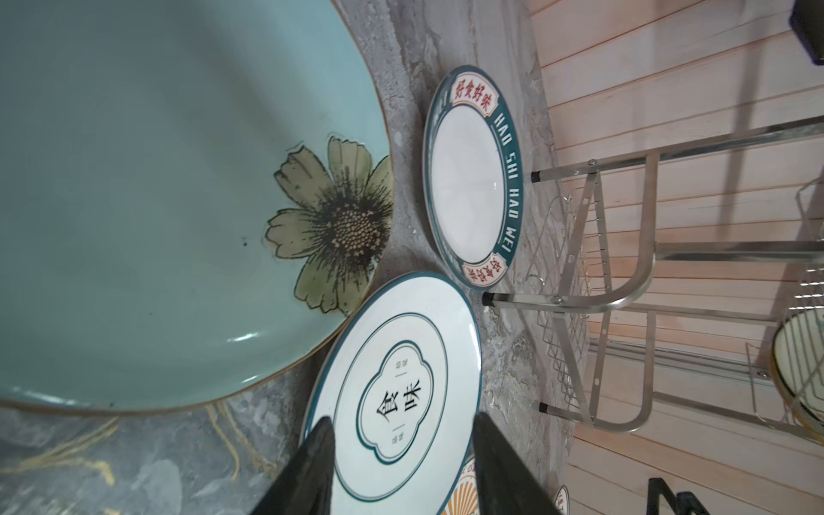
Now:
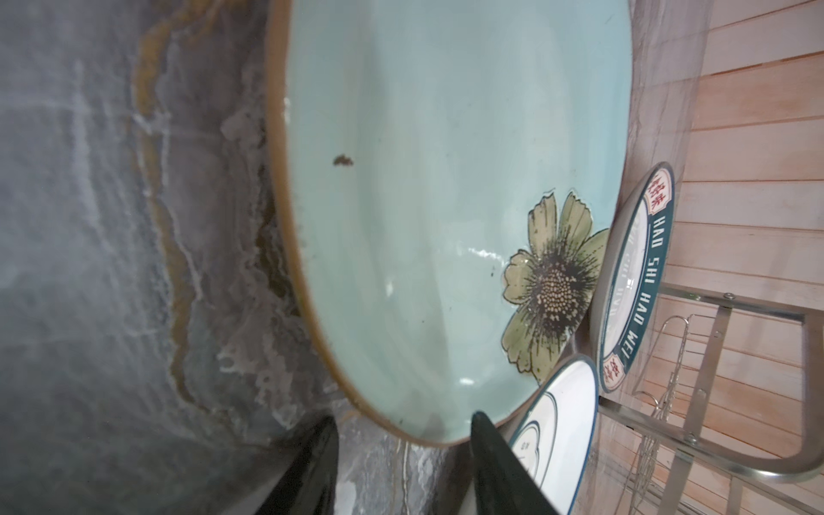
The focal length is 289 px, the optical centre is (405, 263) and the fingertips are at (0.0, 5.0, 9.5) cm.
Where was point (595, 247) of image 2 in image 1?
[381, 176]
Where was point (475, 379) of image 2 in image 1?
[262, 331]
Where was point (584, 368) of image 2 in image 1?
[426, 282]
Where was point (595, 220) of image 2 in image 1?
[372, 153]
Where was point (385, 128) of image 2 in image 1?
out of view
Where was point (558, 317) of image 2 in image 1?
[363, 251]
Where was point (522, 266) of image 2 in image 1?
[293, 222]
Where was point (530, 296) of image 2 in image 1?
[321, 244]
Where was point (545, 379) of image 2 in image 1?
[354, 309]
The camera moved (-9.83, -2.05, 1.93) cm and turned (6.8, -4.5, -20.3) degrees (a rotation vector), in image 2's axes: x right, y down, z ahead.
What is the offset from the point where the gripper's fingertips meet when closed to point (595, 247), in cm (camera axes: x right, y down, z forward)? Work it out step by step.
Same point in image 1: (381, 176)
Lens distortion: small
Corrected for the turn = (381, 176) rotated by (-6.8, 4.5, 20.3) degrees = (429, 213)
Shift in x = 429 - 595 = -166 px
Pixels from centre = 429 - 405 = 24 px
Depth = (focal length · move right - pixels from centre · move ahead) / shift = (289 · (-9.83) - 24 · 1.93) / (-166) = (-2840.87 - 46.32) / (-166) = -2887.19 / (-166) = 17.4 cm
Right of the camera = (x - centre x) · depth / focal length = (595 - 405) · 17.4 / 289 = 11.4 cm
Down from the camera = (y - centre y) · depth / focal length = (247 - 263) · 17.4 / 289 = -1.0 cm
Offset = (right, down, depth) - fingertips = (11.4, -1.0, 17.4) - (0.0, 5.0, 9.5) = (11.4, -6.0, 7.9) cm
Would the fingertips close on that exact spot? no
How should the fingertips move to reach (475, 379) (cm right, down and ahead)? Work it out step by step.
Same point in image 1: (262, 331)
Lens distortion: small
Corrected for the turn = (262, 331) rotated by (-6.8, 4.5, 20.3) degrees = (266, 314)
Shift in x = 266 - 475 = -209 px
Pixels from centre = 266 - 405 = -139 px
Depth = (focal length · move right - pixels from centre · move ahead) / shift = (289 · (-9.83) - (-139) · 1.93) / (-209) = (-2840.87 - (-268.27)) / (-209) = -2572.6 / (-209) = 12.3 cm
Right of the camera ≈ 3.0 cm
Down from the camera ≈ 4.6 cm
Offset = (right, down, depth) - fingertips = (3.0, 4.6, 12.3) - (0.0, 5.0, 9.5) = (3.0, -0.4, 2.8) cm
Would the fingertips close on that exact spot? no
